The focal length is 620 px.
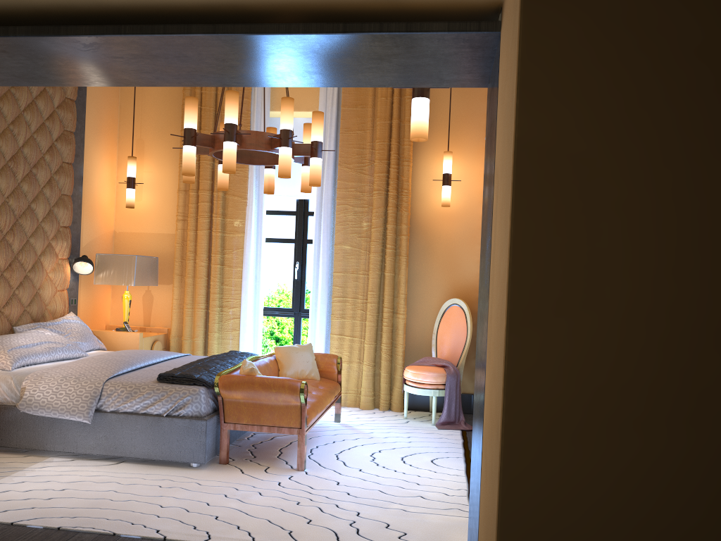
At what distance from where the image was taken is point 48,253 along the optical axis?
5.49 metres

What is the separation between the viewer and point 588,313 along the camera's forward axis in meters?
1.47

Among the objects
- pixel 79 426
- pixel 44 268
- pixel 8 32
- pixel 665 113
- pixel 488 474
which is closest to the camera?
pixel 665 113

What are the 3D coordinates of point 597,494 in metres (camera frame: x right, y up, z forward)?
(0.56, -0.50, 1.47)

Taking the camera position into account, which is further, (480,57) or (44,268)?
(44,268)

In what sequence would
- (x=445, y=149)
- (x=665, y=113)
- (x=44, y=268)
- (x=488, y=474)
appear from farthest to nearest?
(x=445, y=149), (x=44, y=268), (x=488, y=474), (x=665, y=113)

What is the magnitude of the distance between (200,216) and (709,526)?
222 inches

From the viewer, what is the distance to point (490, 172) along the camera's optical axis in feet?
7.29

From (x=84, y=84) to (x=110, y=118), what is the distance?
410 cm

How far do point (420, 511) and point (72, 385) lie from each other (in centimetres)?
243

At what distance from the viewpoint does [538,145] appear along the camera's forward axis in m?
1.49

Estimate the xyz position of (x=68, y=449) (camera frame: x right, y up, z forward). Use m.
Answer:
(-1.94, -1.10, 4.14)

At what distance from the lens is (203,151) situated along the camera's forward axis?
4.61 m

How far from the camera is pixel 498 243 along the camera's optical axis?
5.89ft

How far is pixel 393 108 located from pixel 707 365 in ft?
16.8

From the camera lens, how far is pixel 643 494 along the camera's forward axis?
145 centimetres

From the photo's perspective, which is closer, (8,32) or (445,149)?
(8,32)

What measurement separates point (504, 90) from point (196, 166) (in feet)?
16.7

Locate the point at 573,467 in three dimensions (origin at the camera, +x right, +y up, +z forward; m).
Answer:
(0.50, -0.43, 1.48)

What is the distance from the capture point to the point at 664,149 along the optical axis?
1.45 m

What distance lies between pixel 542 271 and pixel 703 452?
0.55m

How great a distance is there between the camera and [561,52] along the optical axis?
4.85ft

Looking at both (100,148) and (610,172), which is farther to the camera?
(100,148)
